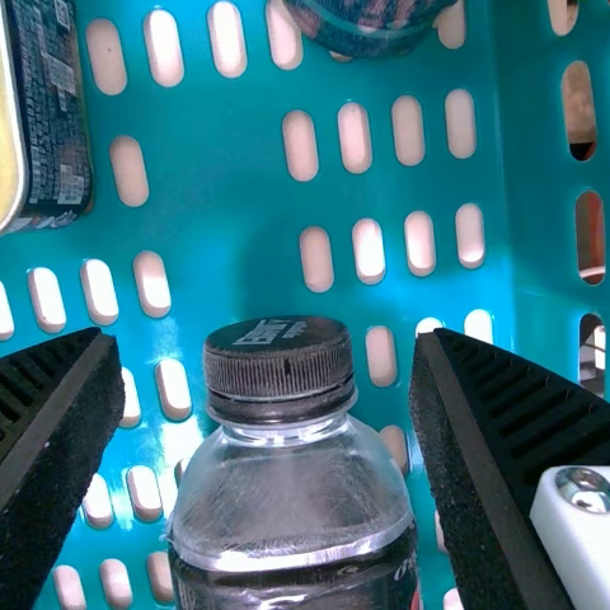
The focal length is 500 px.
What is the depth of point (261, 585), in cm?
11.0
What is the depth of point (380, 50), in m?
0.148
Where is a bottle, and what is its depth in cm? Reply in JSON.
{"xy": [294, 517], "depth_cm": 11.4}
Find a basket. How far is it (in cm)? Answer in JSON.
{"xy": [497, 183], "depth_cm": 16.8}
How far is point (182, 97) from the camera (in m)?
0.157
